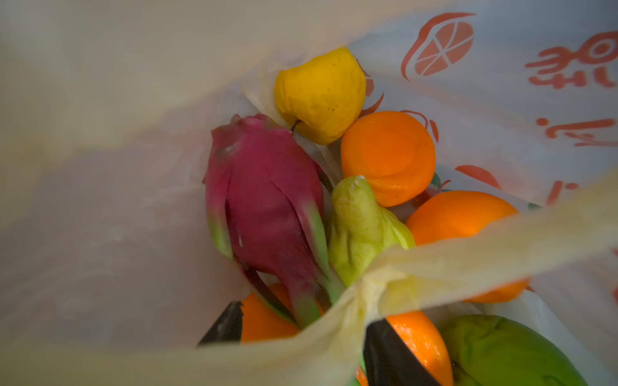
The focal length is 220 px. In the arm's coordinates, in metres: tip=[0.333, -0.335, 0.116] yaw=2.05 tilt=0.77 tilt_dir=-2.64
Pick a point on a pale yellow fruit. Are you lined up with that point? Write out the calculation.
Pale yellow fruit: at (320, 89)
Going straight down, the gripper lands at: (300, 300)
Offset right in the image ≈ 0.016 m
Offset up in the image ≈ 0.137 m
Image right, in the arm's axes = (cos(yaw), sin(yaw)) = (cos(2.05), sin(2.05)) = (-0.461, 0.887)
Image up, in the arm's axes = (-sin(yaw), cos(yaw)) = (-0.887, -0.461)
Move = offset right × image right + offset up × image up = 0.016 × (-0.461, 0.887) + 0.137 × (-0.887, -0.461) = (-0.129, -0.049) m
Goal = tip + move = (0.333, -0.335) + (-0.129, -0.049) = (0.204, -0.384) m
Length of the move = √((-0.129)² + (-0.049)²) = 0.138 m
Lined up (within 0.02 m)? 0.138 ≥ 0.02, so no
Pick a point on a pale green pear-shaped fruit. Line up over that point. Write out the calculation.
Pale green pear-shaped fruit: at (365, 229)
Going straight down, the gripper lands at: (300, 300)
Offset right in the image ≈ 0.039 m
Offset up in the image ≈ 0.037 m
Image right, in the arm's axes = (cos(yaw), sin(yaw)) = (cos(2.05), sin(2.05)) = (-0.461, 0.887)
Image up, in the arm's axes = (-sin(yaw), cos(yaw)) = (-0.887, -0.461)
Move = offset right × image right + offset up × image up = 0.039 × (-0.461, 0.887) + 0.037 × (-0.887, -0.461) = (-0.051, 0.018) m
Goal = tip + move = (0.333, -0.335) + (-0.051, 0.018) = (0.282, -0.317) m
Length of the move = √((-0.051)² + 0.018²) = 0.054 m
Lined up before the move (within 0.02 m)? 0.054 ≥ 0.02, so no
